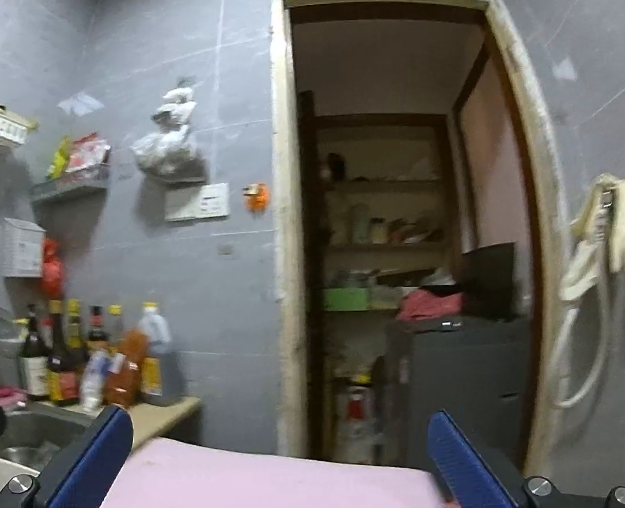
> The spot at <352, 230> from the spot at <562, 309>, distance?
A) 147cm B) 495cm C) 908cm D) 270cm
A
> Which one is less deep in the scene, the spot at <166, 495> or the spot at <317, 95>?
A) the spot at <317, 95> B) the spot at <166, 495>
B
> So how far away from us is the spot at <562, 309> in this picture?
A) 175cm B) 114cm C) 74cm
C
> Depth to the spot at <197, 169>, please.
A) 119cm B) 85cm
B
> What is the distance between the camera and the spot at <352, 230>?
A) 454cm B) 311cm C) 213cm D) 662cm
C
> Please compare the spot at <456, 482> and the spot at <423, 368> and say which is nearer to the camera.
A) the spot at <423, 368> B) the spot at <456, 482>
B
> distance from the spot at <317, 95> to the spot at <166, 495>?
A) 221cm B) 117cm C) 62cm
A
